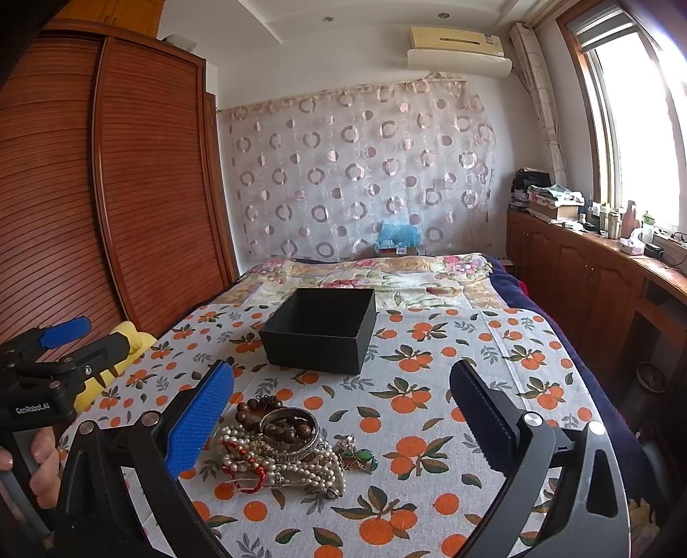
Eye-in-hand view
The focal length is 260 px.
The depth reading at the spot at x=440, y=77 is 60 inches.
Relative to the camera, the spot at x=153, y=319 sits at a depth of 35 inches.
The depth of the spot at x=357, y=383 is 12 inches.
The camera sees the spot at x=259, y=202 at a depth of 86 inches.
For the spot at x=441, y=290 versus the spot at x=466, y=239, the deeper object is the spot at x=466, y=239.
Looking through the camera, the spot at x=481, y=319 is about 15 inches away.
